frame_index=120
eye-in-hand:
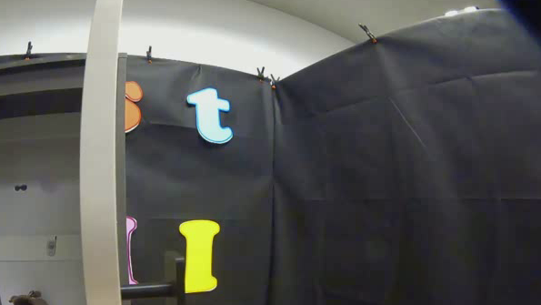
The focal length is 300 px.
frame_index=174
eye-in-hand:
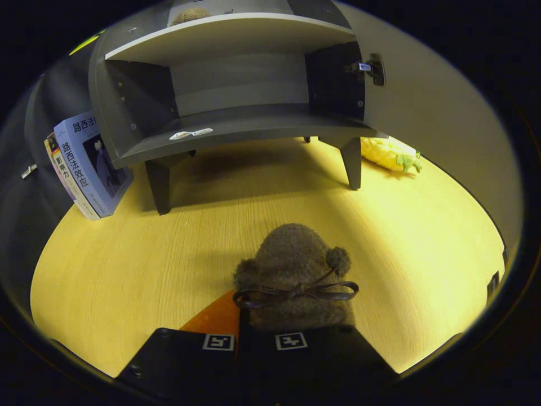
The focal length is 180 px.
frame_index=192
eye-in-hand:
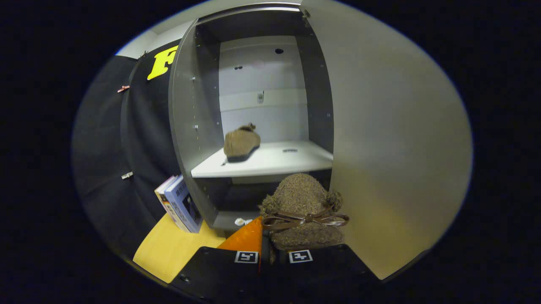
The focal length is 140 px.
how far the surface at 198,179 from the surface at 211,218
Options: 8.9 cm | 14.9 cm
14.9 cm

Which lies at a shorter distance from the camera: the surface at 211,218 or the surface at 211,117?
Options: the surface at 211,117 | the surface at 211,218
the surface at 211,218

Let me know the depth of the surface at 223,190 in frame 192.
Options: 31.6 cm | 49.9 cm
49.9 cm

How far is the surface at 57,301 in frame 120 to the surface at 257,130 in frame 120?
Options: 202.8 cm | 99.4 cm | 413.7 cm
99.4 cm

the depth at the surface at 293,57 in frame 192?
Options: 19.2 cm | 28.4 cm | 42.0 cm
42.0 cm

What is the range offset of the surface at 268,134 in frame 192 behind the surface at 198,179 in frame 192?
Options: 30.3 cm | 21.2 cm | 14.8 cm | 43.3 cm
21.2 cm

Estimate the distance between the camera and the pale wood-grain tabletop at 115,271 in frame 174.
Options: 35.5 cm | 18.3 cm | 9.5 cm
18.3 cm

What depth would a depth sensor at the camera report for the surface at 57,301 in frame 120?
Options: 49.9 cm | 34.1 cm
49.9 cm

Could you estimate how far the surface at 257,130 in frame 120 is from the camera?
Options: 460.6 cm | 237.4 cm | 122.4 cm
122.4 cm

